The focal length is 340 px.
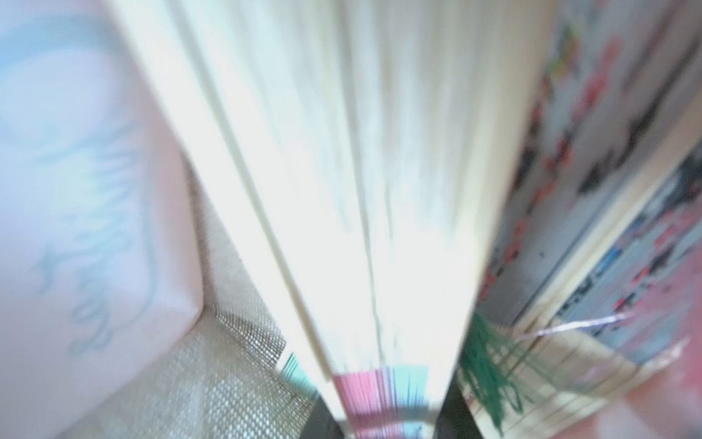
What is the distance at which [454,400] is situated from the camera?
8.3 cm

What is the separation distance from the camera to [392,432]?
82 mm

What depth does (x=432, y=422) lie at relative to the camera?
81 mm

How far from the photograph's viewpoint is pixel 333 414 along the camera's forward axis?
7.9cm

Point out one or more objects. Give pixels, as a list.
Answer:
- held fan (383, 208)
- green tassel (489, 376)
- faint bluish cursive script (72, 188)
